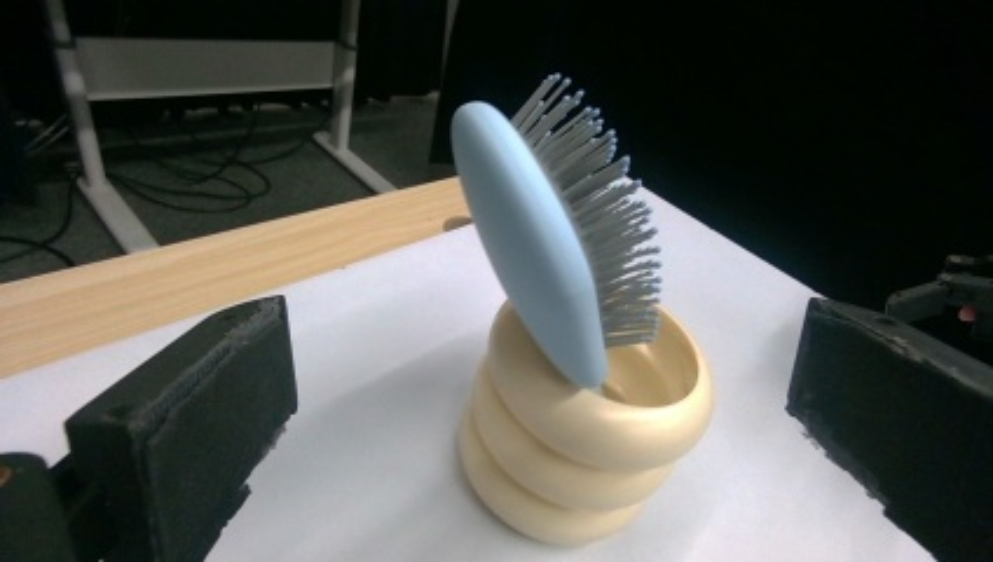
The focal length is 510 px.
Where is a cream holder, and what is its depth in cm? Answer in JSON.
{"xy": [570, 450], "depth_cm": 19.7}
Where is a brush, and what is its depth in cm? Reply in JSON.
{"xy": [560, 214], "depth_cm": 11.8}
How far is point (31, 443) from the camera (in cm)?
21.8
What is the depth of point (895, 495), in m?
0.07
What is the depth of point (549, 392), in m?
0.19
